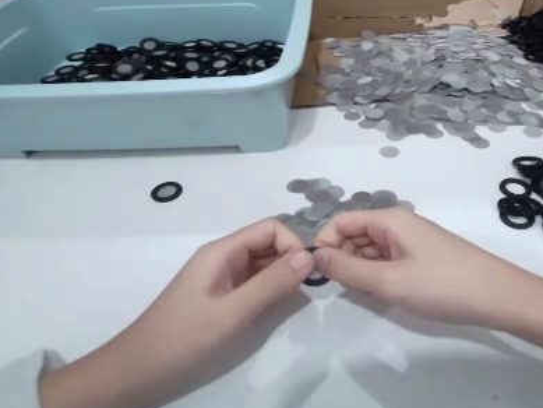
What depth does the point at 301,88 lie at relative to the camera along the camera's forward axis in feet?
1.50

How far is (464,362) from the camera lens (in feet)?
0.92

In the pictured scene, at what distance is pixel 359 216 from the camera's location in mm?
262

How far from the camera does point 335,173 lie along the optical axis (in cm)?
37.6

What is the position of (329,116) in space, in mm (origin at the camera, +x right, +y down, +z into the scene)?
(55, -108, 426)

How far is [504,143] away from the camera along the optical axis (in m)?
0.37

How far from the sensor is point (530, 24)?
439 millimetres

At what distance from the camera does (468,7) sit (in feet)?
1.67

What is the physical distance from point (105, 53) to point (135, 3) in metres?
0.09

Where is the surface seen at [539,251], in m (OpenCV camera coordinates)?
(0.178, 0.043, 0.308)

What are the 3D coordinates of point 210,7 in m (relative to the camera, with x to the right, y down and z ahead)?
(-0.074, -0.278, 0.448)

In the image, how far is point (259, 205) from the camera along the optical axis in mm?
366

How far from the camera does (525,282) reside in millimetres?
215
